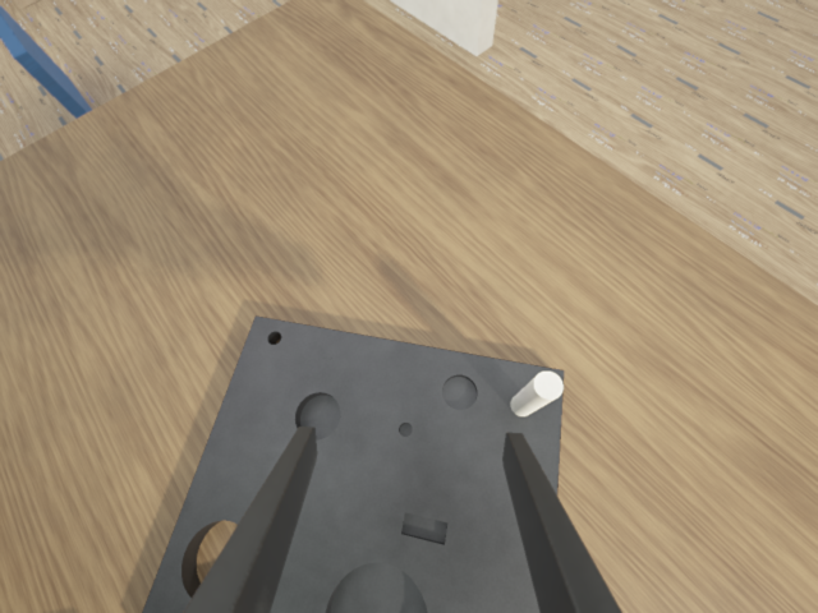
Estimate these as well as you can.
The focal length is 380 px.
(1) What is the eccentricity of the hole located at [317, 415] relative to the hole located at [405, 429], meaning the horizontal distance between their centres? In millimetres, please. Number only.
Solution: 47
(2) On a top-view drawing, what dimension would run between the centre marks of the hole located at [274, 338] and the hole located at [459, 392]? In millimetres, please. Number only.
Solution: 109
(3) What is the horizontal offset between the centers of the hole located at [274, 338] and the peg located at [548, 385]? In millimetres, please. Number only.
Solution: 140
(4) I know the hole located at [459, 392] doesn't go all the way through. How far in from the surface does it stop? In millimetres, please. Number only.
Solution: 4
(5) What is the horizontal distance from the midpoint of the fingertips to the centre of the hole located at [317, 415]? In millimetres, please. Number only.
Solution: 56
